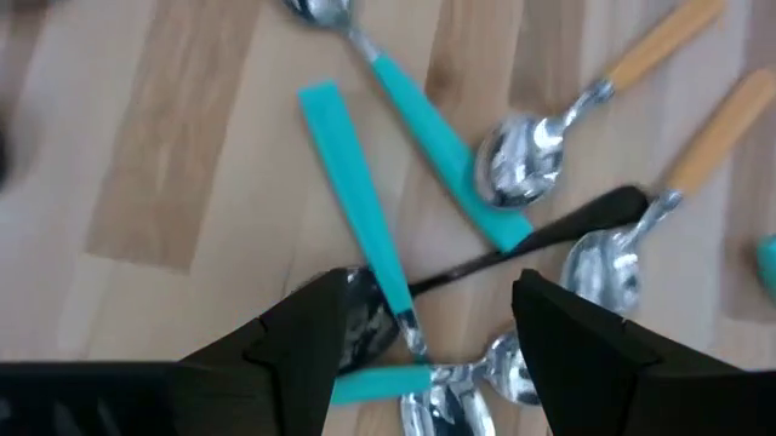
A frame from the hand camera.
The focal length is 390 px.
the dark spoon near (x=615, y=210) horizontal side vs hand: right
L/R offset from the jaws to the teal handle near (x=505, y=225): 42 mm right
remaining stroke from the fingertips to the dark spoon near (x=615, y=210): 91 mm
